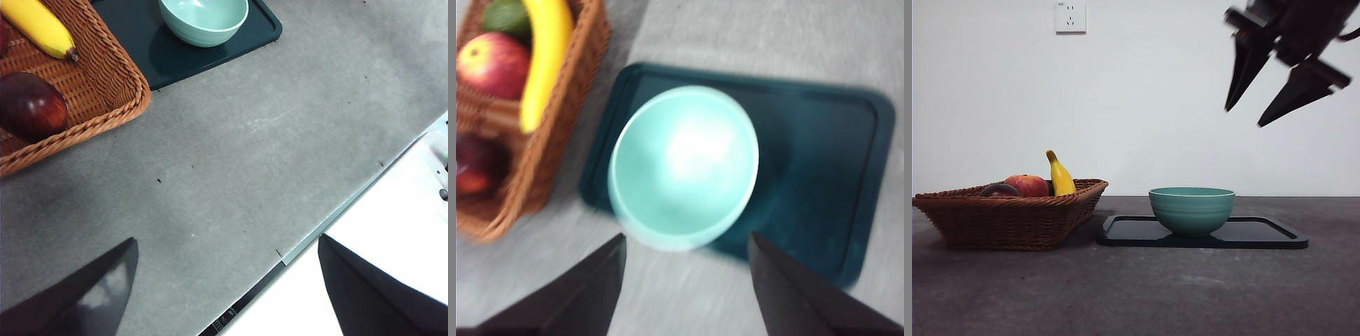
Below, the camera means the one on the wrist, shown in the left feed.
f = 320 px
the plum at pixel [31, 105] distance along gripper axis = 17.6 cm
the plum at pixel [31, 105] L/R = left
